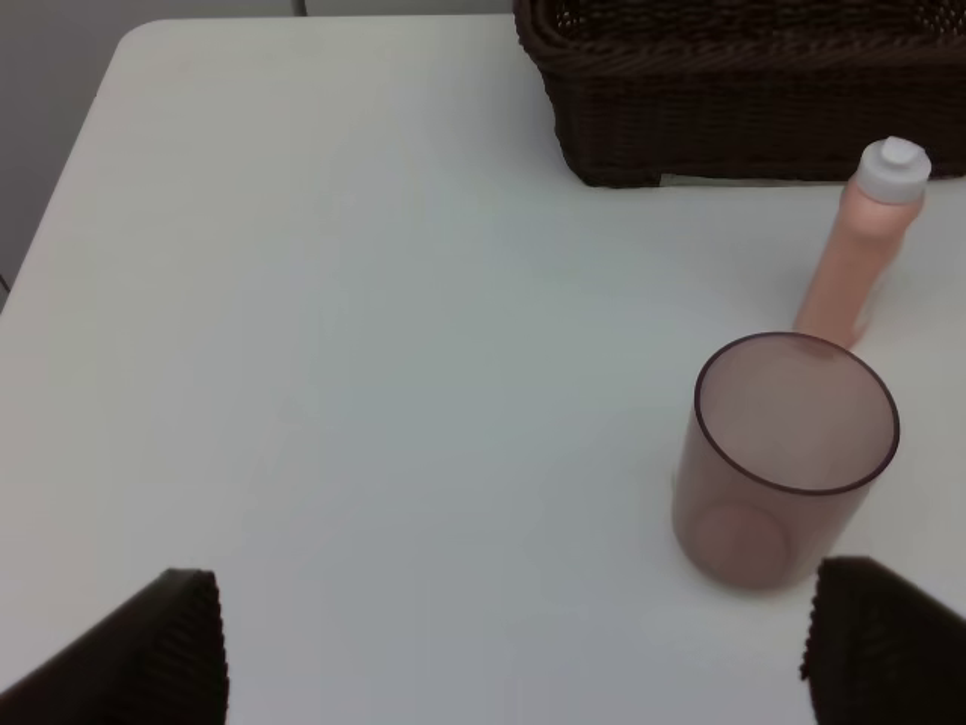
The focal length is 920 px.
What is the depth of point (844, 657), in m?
0.107
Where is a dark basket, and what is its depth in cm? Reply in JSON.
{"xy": [755, 106], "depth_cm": 49.1}
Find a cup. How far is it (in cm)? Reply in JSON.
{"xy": [788, 461], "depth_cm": 38.8}
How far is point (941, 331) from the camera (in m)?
0.470
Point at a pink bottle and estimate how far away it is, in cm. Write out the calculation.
Position in the image: (864, 249)
Opposite edges: (831, 226), (894, 256)
Apparent span = sqrt((894 - 831)^2 + (256 - 226)^2) = 70 px
True span ≈ 3.0 cm
Depth = focal length * true span / apparent span = 920 * 3.0 / 70 = 39.4 cm
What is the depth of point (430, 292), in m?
0.499
